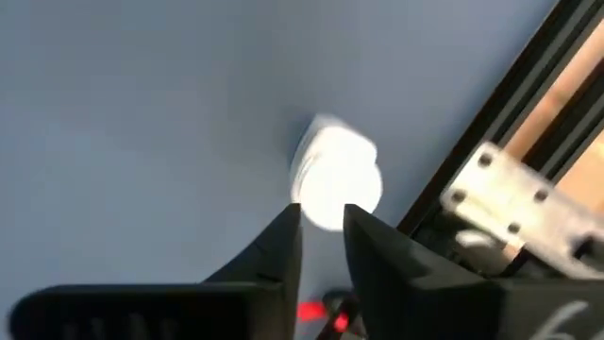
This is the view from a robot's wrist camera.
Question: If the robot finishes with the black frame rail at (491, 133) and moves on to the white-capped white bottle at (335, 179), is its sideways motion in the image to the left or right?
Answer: left

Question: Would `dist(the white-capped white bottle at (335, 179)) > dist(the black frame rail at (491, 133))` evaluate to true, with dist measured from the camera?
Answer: no

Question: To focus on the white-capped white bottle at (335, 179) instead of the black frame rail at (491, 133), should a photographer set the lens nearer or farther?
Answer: nearer

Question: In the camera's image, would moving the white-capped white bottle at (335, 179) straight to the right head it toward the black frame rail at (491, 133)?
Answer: yes

